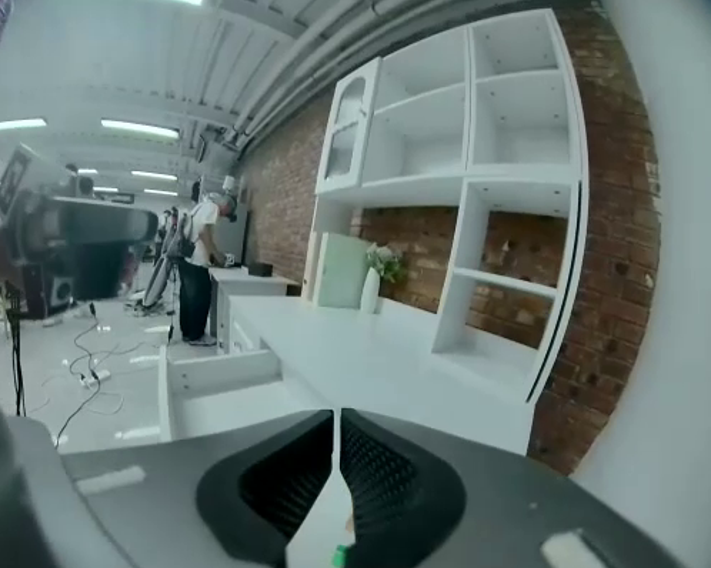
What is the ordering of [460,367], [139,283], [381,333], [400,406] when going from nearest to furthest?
[400,406] < [460,367] < [381,333] < [139,283]

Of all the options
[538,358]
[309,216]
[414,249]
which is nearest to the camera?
[538,358]

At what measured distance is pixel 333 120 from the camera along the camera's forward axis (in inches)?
36.81

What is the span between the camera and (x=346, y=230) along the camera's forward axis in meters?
1.170

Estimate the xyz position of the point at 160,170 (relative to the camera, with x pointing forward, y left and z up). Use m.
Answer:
(3.820, 4.589, 2.909)

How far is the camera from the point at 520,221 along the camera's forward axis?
2.192 ft

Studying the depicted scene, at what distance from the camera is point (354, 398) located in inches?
13.78

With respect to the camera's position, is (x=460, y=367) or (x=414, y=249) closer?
(x=460, y=367)

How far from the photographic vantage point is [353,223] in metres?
1.279

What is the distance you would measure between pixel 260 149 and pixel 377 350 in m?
3.416

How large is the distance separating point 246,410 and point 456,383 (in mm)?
481

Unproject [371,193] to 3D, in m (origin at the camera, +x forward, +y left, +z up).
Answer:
(0.879, -0.070, 0.377)

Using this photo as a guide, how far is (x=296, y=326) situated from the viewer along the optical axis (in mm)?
658

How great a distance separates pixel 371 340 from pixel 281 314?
340 mm

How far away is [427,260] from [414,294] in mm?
162

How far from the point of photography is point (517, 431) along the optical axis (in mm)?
295

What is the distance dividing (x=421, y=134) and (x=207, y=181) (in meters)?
3.250

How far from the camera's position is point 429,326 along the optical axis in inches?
31.95

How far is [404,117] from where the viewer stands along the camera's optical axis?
2.500 ft

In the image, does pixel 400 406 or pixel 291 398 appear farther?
pixel 291 398

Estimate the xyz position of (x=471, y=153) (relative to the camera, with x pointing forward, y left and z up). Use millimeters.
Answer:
(518, -316, 359)

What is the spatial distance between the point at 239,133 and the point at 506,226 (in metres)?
3.476

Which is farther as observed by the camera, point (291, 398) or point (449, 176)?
point (449, 176)
